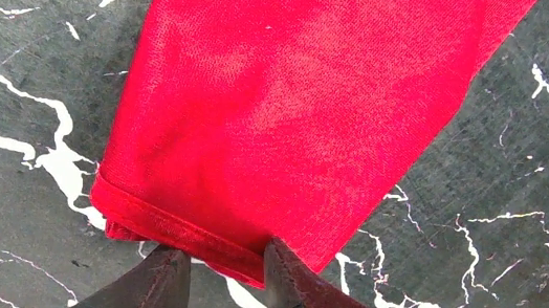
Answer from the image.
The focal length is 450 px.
1. How deep is the folded red napkin @ column 300, row 90 relative to the fingertips, in the gripper's pointing direction? Answer in mm. No need to be exact. Reply in plain English.
That'd be 22 mm.
2. Does the folded red napkin @ column 300, row 90 appear on the right-hand side relative to the gripper?
yes
